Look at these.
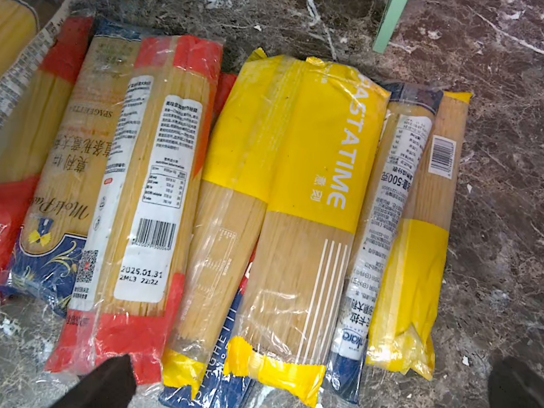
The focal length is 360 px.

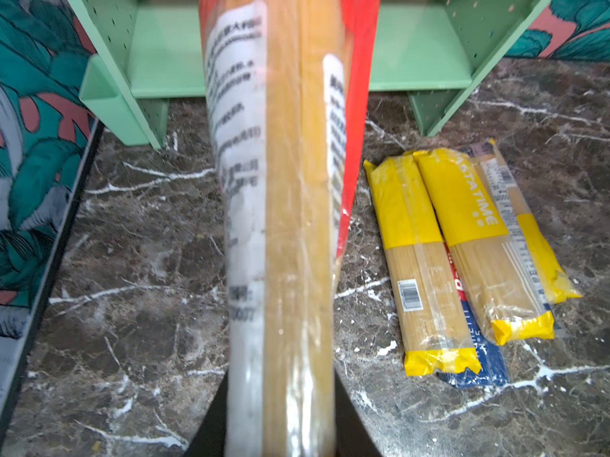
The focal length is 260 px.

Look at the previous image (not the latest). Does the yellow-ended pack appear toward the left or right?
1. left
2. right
2

